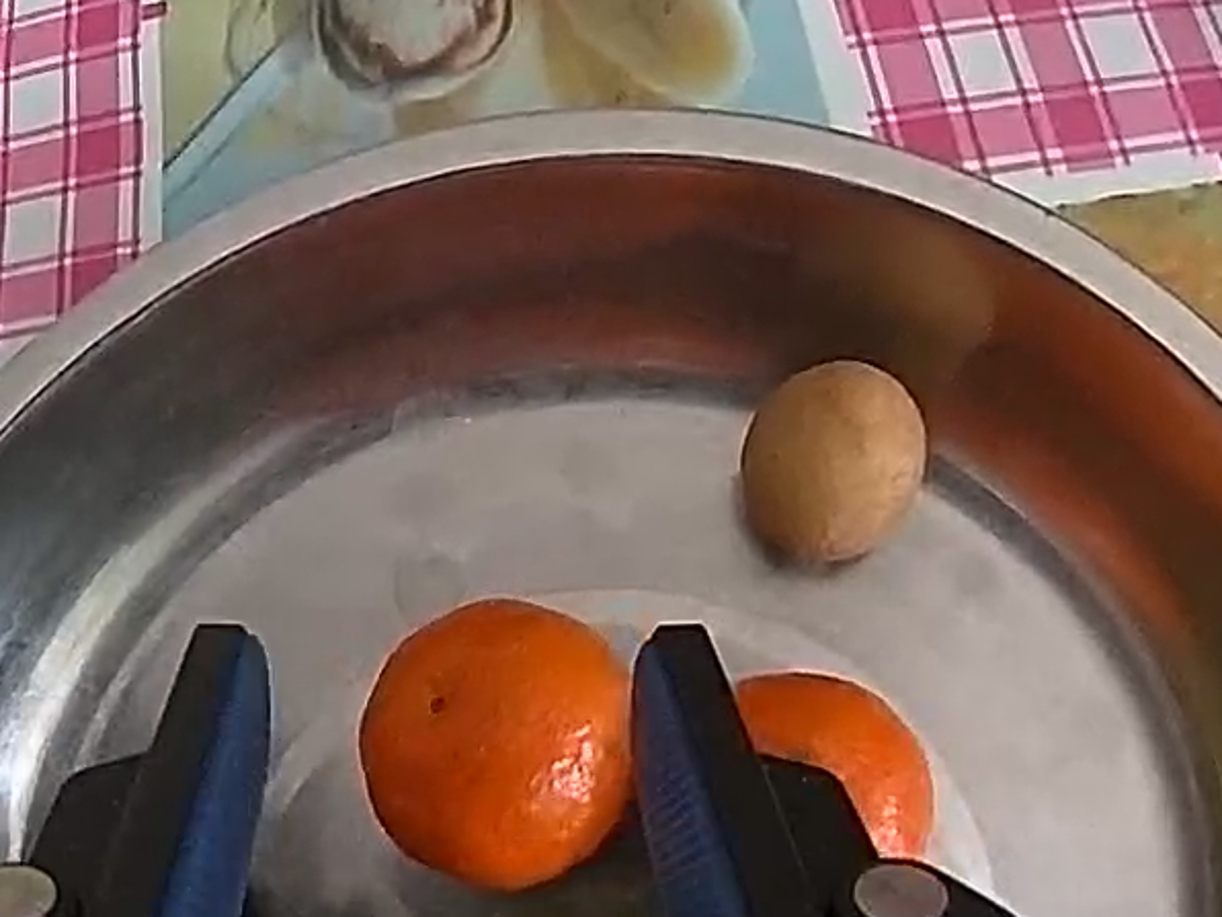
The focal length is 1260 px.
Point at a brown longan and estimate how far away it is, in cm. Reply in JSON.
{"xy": [831, 464], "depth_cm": 15.6}
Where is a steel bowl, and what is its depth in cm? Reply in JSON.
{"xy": [1165, 368], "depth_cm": 14.2}
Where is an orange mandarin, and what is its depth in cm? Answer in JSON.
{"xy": [499, 741], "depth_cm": 14.5}
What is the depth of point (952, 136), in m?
0.189
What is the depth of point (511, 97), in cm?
20.6
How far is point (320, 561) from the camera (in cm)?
18.6
